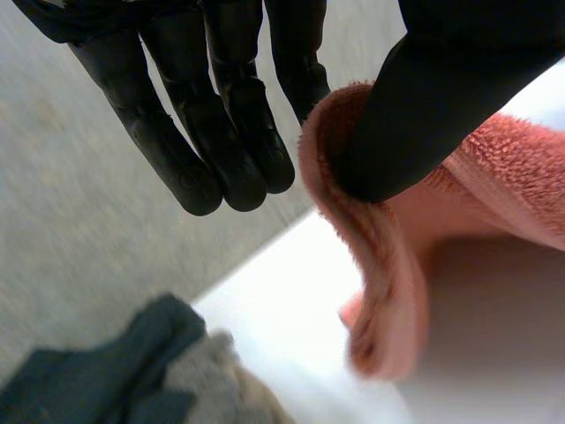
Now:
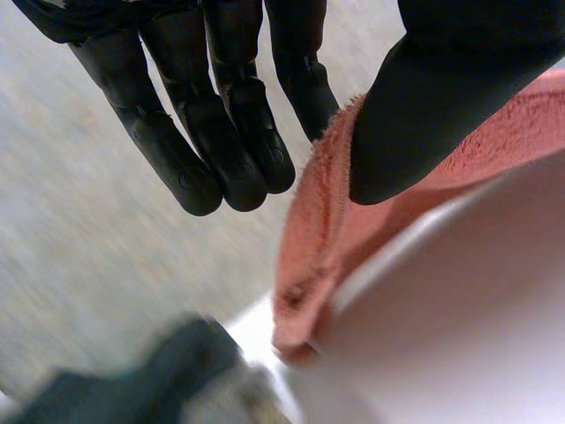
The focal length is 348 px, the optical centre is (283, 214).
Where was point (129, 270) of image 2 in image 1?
[96, 257]
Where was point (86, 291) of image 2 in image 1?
[55, 278]
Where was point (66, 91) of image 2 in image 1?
[27, 86]
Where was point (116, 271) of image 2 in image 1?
[83, 258]
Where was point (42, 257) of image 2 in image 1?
[8, 247]
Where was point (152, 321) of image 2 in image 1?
[119, 303]
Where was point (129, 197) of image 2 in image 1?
[94, 189]
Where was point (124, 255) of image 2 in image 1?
[90, 243]
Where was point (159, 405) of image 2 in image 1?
[148, 366]
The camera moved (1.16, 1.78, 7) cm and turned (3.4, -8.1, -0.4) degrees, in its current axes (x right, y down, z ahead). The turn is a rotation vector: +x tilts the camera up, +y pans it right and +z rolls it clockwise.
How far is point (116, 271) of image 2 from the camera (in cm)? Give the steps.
Match in image 1: (83, 258)
Lens distortion: small
Corrected for the turn = (83, 258) rotated by (-3.4, 8.1, 0.4) degrees = (142, 274)
Parallax in x = 142 - 116 = 26 px
Pixels from centre = 142 - 283 = -141 px
Depth = (focal length * move right - pixels from centre * move ahead) / parallax = (348 * 1.16 - (-141) * 7) / 26 = (403.68 - (-987)) / 26 = 1390.68 / 26 = 53.5 cm
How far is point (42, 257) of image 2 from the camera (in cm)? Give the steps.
Match in image 1: (8, 247)
Lens distortion: small
Corrected for the turn = (8, 247) rotated by (-3.4, 8.1, 0.4) degrees = (79, 262)
Parallax in x = 79 - 42 = 37 px
Pixels from centre = 79 - 283 = -204 px
Depth = (focal length * move right - pixels from centre * move ahead) / parallax = (348 * 1.16 - (-204) * 7) / 37 = (403.68 - (-1428)) / 37 = 1831.68 / 37 = 49.5 cm
